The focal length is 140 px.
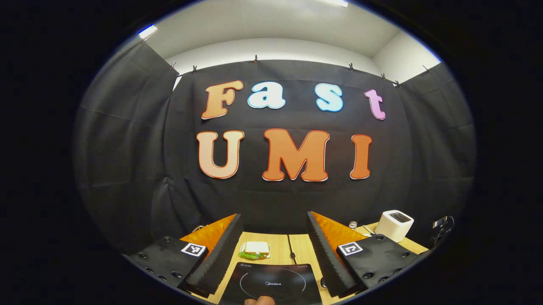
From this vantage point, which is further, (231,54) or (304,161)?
(231,54)

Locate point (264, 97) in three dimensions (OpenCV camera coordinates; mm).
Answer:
(-41, -409, 801)

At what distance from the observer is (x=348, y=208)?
646mm

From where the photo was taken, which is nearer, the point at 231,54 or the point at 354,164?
the point at 354,164

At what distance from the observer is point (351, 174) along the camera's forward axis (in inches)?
26.62

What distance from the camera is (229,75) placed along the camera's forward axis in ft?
2.87

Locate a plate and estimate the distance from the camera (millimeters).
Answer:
(268, 247), 483 millimeters

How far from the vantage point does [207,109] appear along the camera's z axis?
32.55 inches

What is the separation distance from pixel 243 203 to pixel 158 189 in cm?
54.4

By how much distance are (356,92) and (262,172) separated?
914 millimetres

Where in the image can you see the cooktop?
[271,284]

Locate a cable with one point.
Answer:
(292, 253)

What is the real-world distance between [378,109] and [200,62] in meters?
1.99

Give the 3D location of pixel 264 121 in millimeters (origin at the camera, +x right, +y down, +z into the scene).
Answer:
(-34, -211, 757)

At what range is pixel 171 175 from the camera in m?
0.69

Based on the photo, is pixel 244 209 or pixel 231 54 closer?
pixel 244 209

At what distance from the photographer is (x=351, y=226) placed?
0.38 metres

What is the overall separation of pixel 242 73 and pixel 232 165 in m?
0.80

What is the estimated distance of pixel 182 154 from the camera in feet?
2.56

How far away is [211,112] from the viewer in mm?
817
